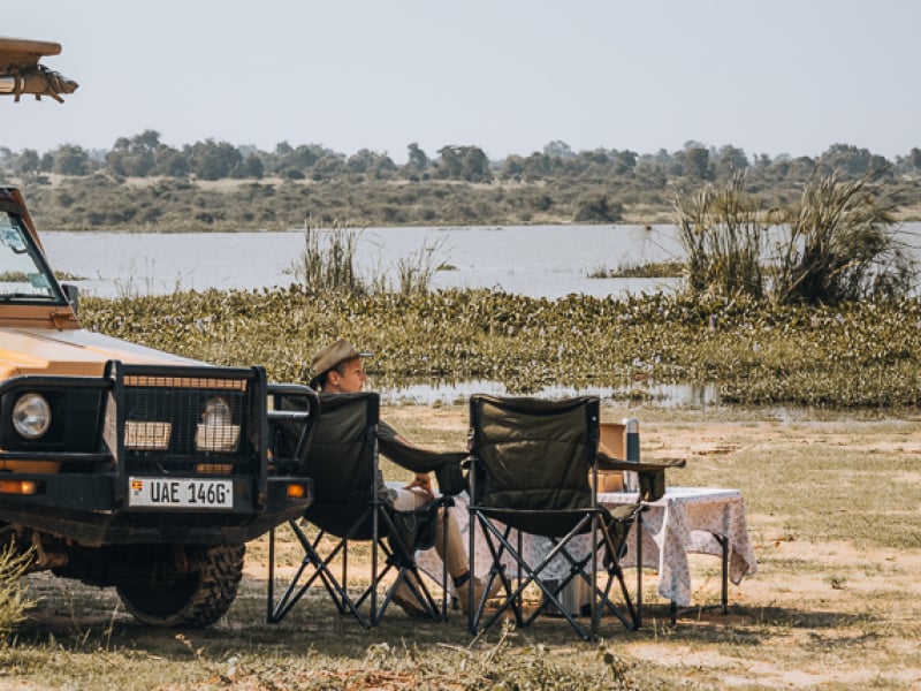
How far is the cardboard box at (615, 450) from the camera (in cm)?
1580.3
